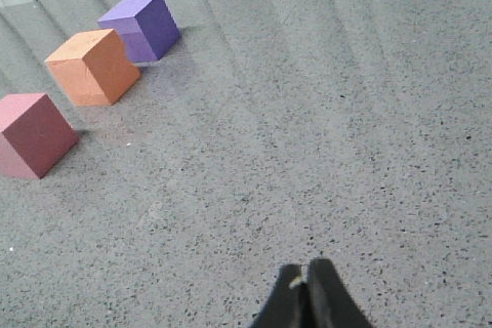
* **the orange cube at [89, 66] - width (cm):** 8.2
* **the orange cube at [89, 66] camera range (cm):** 53.6
